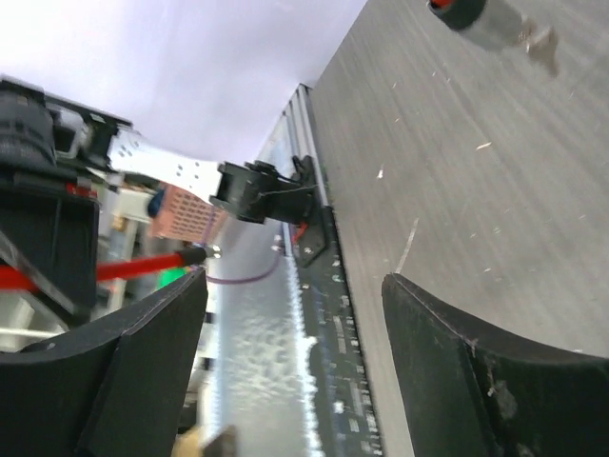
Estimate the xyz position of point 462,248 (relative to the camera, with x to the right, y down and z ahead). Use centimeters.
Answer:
(14.7, 1.4, 33.5)

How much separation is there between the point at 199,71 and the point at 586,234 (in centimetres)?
70.3

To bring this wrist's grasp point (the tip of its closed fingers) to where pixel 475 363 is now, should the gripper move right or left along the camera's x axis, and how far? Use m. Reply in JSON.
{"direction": "right", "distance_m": 0.037}

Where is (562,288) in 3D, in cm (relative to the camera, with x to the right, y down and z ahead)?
(18.1, 3.8, 25.4)

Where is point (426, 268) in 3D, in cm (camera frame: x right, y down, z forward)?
(12.5, 3.5, 36.6)

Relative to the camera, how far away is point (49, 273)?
0.216 meters

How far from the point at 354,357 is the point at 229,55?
59.7 cm

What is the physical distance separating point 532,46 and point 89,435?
39.6 centimetres

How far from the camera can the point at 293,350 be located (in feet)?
1.813

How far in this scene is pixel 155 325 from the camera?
9.7 centimetres

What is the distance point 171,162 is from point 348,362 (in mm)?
372

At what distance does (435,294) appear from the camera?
1.145 ft

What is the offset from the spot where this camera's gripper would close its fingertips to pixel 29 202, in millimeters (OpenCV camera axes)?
(-168, -37, 85)

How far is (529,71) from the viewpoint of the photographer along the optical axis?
313mm

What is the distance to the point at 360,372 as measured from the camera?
0.417 metres

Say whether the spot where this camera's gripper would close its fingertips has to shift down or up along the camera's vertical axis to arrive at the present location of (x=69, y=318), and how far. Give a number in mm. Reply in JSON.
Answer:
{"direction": "down", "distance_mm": 33}

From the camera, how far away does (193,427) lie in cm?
88.4

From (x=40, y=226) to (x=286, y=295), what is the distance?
41.9cm

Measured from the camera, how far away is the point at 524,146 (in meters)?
0.303

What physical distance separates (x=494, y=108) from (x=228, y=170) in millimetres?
337

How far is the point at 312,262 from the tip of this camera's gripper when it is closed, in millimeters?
413

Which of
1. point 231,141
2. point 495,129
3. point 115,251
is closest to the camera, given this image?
point 495,129

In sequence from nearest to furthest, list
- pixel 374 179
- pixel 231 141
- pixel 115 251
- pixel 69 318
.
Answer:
pixel 69 318, pixel 374 179, pixel 231 141, pixel 115 251

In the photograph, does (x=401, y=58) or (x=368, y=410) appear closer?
(x=368, y=410)

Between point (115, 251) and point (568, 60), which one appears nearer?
point (568, 60)

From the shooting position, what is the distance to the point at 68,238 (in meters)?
0.238
